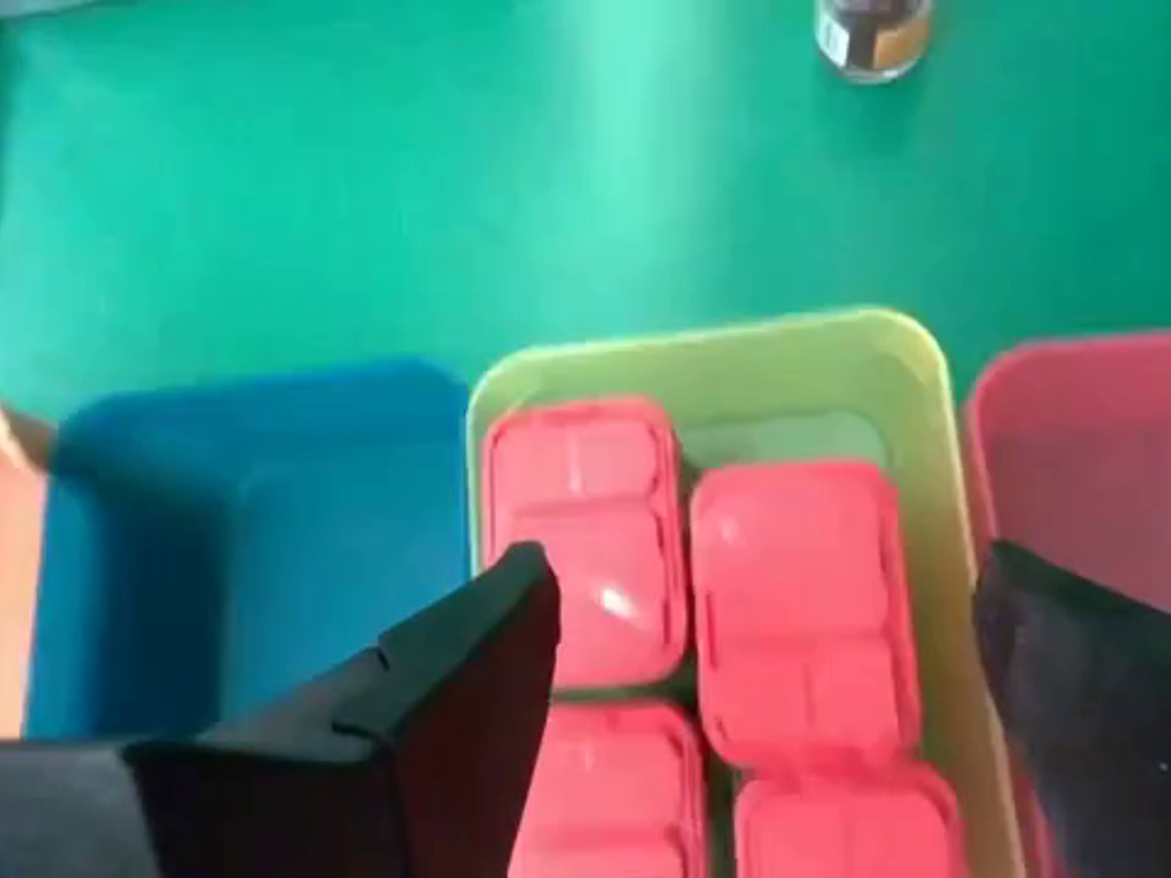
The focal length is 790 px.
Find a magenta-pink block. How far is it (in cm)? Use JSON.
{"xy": [811, 703], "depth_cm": 16.8}
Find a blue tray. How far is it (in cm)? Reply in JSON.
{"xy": [257, 525], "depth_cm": 28.1}
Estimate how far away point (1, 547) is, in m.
0.29
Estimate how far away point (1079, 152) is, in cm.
27.1
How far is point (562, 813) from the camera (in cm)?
16.8
